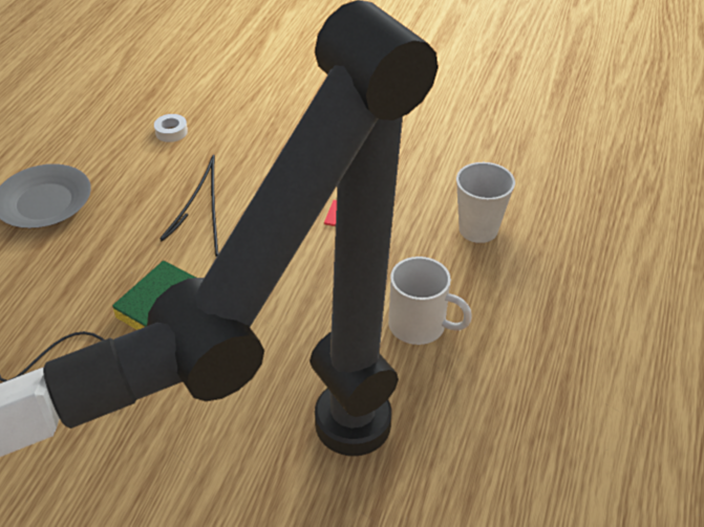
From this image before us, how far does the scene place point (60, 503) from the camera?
1.020 m

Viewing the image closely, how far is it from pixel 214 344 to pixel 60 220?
0.738 m

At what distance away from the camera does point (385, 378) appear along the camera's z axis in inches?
39.23

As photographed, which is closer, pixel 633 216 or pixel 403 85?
pixel 403 85

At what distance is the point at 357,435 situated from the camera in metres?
1.050

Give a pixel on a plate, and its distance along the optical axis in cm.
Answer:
(41,195), 139.9 cm

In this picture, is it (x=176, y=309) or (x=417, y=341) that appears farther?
(x=417, y=341)

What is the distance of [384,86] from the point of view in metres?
0.709

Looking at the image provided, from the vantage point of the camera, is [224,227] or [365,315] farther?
[224,227]

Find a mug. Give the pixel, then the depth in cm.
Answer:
(422, 312), 114.8 cm

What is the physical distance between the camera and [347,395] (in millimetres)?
978

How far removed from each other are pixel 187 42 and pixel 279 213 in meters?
1.119

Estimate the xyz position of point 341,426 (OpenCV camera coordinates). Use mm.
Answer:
(-13, 195, 1058)

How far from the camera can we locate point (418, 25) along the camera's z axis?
1.768m

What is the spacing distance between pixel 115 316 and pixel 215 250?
7.13 inches

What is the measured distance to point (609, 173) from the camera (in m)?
1.447

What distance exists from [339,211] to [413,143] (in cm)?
69.1

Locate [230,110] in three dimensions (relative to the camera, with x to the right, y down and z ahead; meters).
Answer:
(-0.217, -0.273, 1.568)

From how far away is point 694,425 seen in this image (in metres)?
1.108
